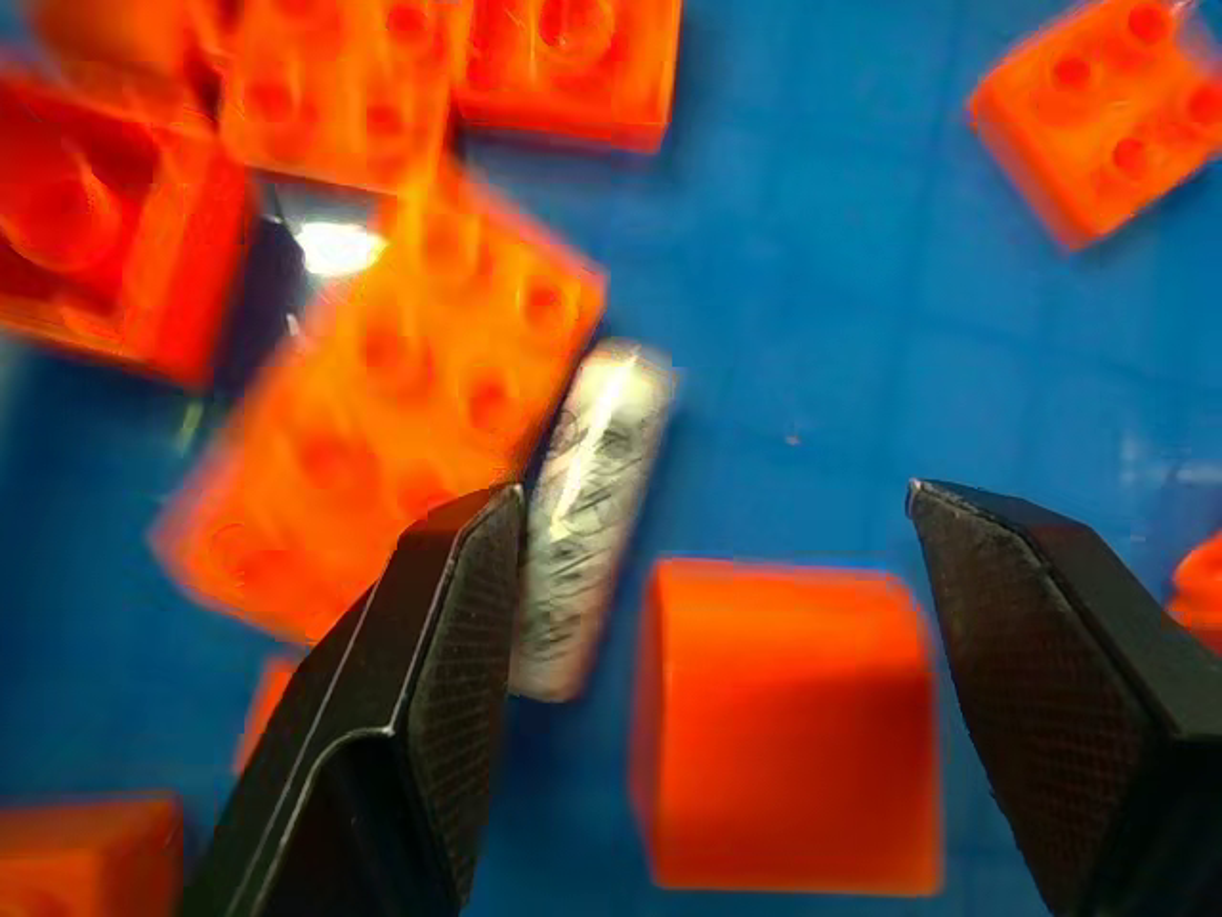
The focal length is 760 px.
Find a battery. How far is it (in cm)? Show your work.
Pixel: (592, 518)
Opposite edges: (529, 503), (629, 535)
Size in the image = sqrt((629 - 529)**2 + (535 - 503)**2) = 105 px
Real size ~ 1.5 cm
Distance = focal length * real size / size in the image = 760 * 1.5 / 105 = 10.9 cm
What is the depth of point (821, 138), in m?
0.125
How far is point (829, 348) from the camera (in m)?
0.120
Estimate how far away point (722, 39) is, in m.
0.124
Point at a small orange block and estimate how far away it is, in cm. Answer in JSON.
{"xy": [787, 717], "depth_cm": 8.4}
